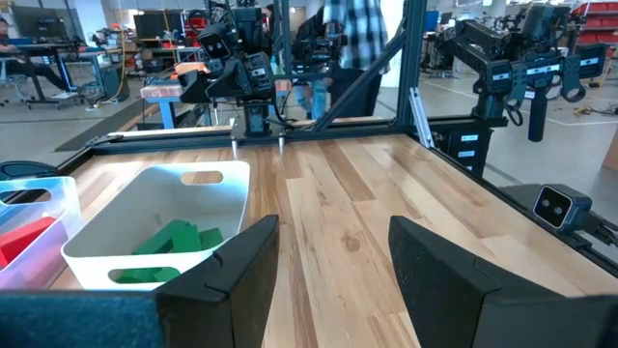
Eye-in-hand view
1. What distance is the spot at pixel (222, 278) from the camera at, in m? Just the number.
0.063
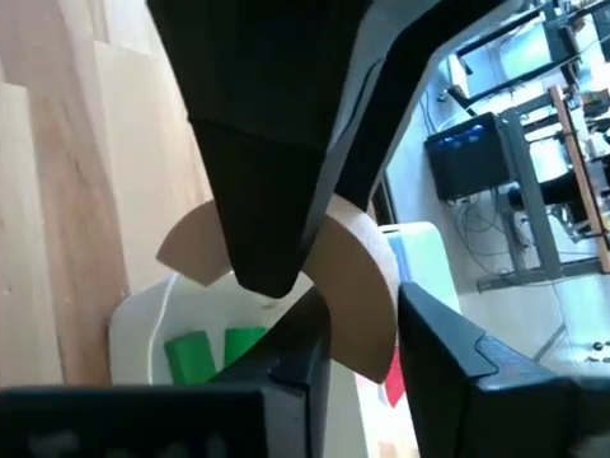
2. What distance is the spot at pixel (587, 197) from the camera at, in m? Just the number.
2.552
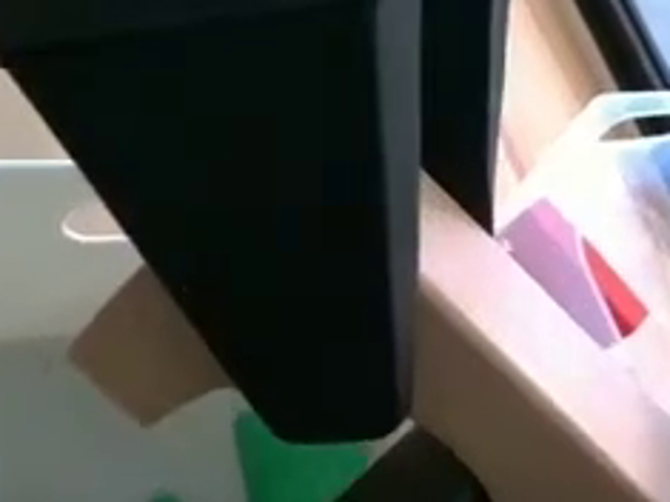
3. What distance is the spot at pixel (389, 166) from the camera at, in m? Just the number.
0.071
